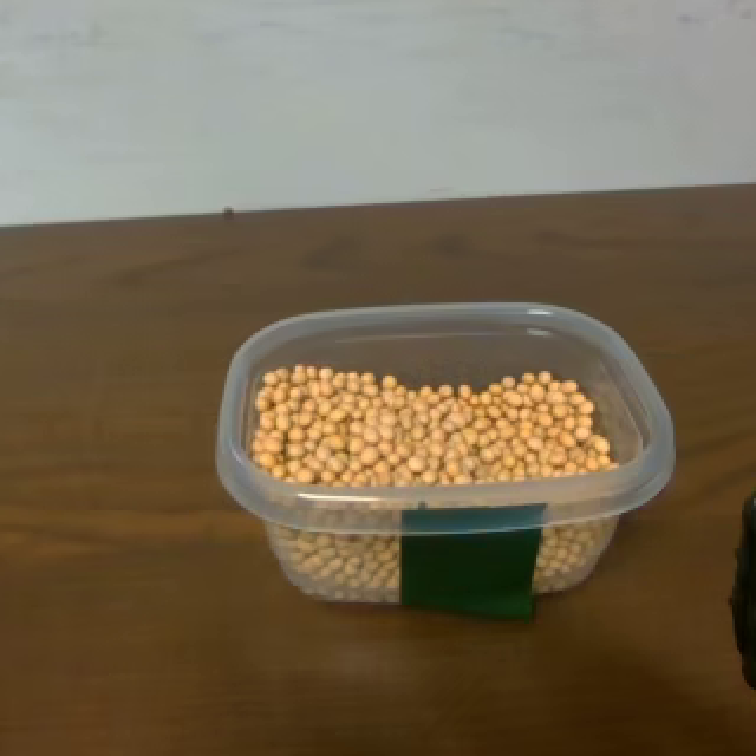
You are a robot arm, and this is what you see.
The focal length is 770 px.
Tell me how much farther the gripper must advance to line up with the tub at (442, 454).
Around 17 centimetres.
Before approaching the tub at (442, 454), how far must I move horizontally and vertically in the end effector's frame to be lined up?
Right 4 centimetres and down 9 centimetres.
